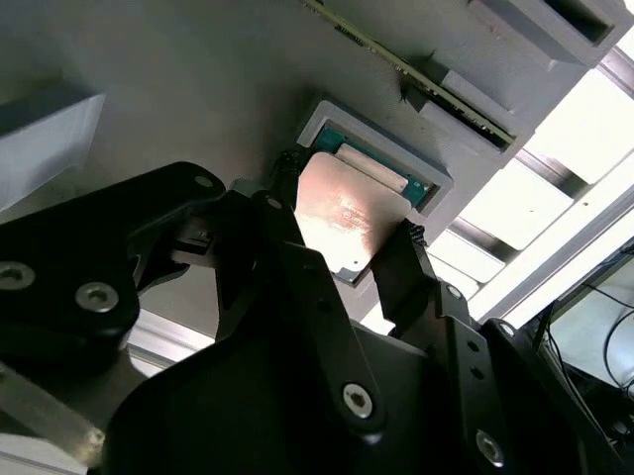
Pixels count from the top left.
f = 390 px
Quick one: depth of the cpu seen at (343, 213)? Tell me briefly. The camera sees the cpu seen at (343, 213) at a depth of 14.6 cm.
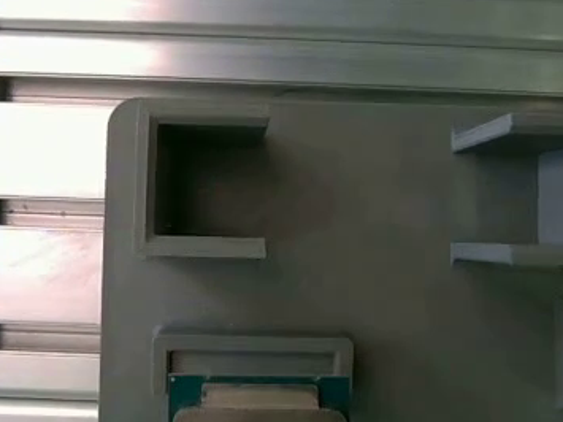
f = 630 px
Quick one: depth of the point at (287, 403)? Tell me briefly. The camera sees the point at (287, 403) at a depth of 15.3 cm.
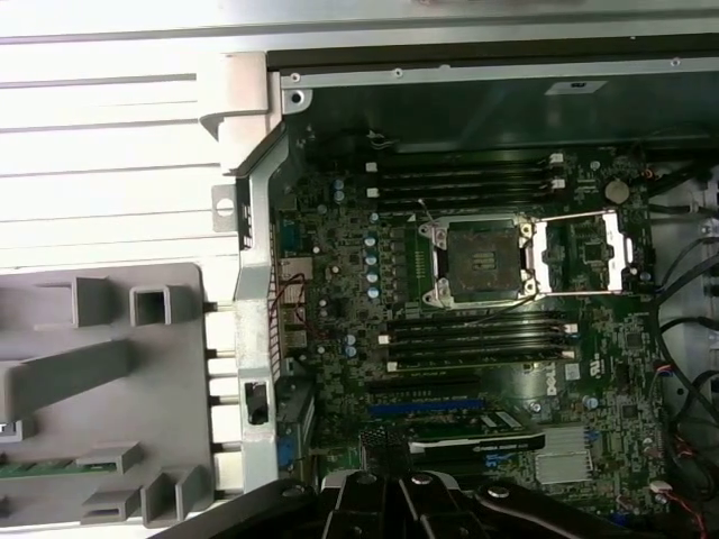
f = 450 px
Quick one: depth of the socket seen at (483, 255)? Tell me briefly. The camera sees the socket seen at (483, 255) at a depth of 36.1 cm.
